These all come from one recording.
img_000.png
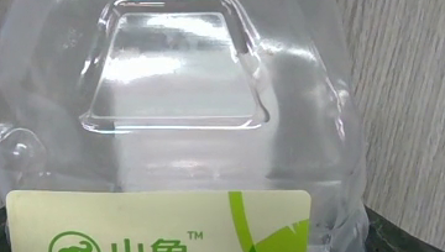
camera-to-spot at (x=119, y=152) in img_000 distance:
87 mm
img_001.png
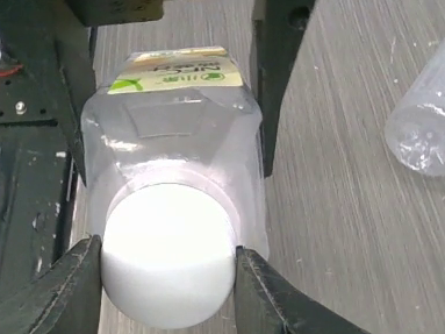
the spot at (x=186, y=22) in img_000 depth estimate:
88 mm
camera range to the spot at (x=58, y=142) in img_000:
88 mm
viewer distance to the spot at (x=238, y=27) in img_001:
530 mm
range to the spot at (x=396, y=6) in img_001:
545 mm
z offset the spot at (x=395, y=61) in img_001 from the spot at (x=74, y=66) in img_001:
286 mm
